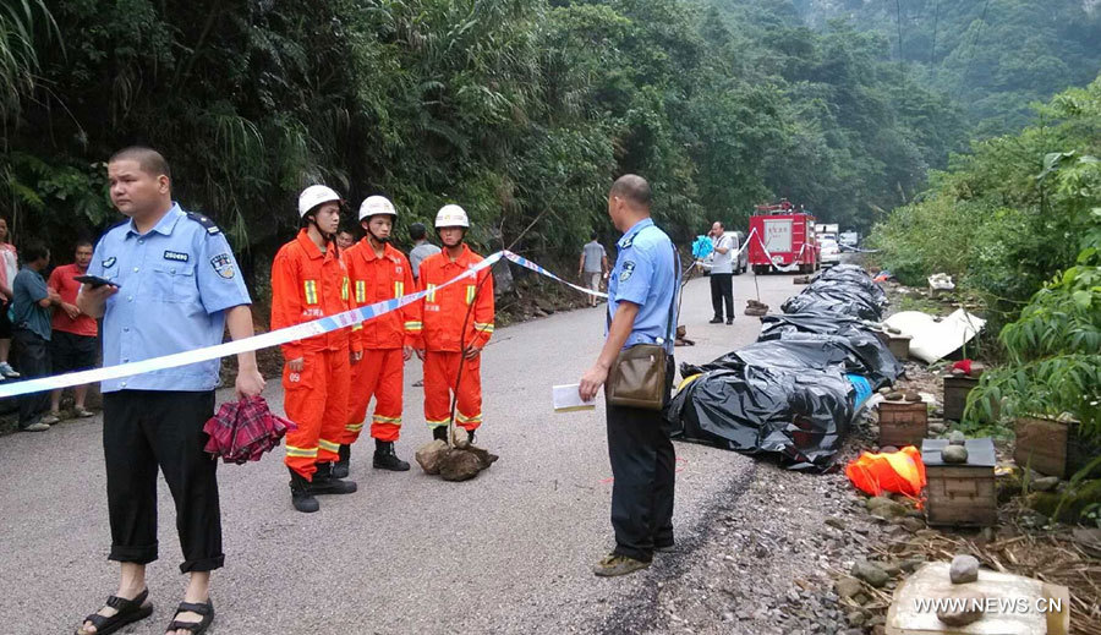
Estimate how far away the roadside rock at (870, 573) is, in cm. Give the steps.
Edge pixels: (853, 563), (888, 582)
True span ~ 20.2 cm
Span in the image = sqrt((888 - 853)**2 + (582 - 563)**2) = 40 px
Focal length ~ 840 px
Distance from the camera = focal length * true span / span in the image = 840 * 20.2 / 40 = 424.2 cm
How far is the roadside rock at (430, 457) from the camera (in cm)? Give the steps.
Edge pixels: (435, 438), (435, 475)
True span ~ 25.5 cm
Span in the image = 475 - 438 = 37 px
Distance from the camera = focal length * true span / span in the image = 840 * 25.5 / 37 = 578.9 cm
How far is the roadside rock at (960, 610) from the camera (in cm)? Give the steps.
Edge pixels: (936, 613), (983, 610)
True span ~ 17.3 cm
Span in the image = sqrt((983 - 936)**2 + (613 - 610)**2) = 47 px
Distance from the camera = focal length * true span / span in the image = 840 * 17.3 / 47 = 309.2 cm
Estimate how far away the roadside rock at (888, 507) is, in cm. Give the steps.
Edge pixels: (866, 502), (906, 512)
True span ~ 27.6 cm
Span in the image = sqrt((906 - 866)**2 + (512 - 502)**2) = 41 px
Distance from the camera = focal length * true span / span in the image = 840 * 27.6 / 41 = 565.5 cm
